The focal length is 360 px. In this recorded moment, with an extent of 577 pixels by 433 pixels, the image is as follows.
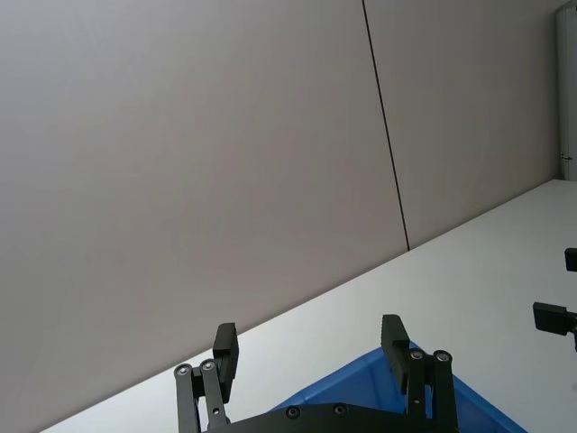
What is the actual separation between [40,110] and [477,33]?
28.30 inches

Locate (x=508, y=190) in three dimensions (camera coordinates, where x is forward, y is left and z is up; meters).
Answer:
(0.773, -0.480, 0.045)

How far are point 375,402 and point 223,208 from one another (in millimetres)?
321

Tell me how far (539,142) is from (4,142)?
3.159ft

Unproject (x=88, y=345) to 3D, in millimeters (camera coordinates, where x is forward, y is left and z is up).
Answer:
(486, 278, -185)

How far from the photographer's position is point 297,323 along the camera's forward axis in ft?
1.820

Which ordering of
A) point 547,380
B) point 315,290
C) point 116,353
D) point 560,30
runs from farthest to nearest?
point 560,30, point 315,290, point 116,353, point 547,380

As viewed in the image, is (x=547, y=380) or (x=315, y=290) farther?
(x=315, y=290)

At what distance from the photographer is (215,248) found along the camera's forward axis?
535 mm

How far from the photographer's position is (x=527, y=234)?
2.059 ft

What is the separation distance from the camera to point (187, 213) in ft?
1.669

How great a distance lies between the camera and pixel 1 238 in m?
0.424

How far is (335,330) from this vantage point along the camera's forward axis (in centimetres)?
51.8

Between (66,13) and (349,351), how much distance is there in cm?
54.4

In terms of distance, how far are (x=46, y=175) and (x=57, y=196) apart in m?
0.028

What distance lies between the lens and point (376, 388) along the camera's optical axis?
0.362 m

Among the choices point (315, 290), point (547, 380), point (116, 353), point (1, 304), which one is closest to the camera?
point (547, 380)

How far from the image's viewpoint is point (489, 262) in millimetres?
578

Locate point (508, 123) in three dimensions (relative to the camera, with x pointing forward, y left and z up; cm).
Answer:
(73.1, -45.2, 18.3)

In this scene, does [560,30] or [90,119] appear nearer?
[90,119]

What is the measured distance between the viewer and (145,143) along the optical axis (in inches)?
18.56

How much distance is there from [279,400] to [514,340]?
0.290m

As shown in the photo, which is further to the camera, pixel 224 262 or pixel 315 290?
pixel 315 290
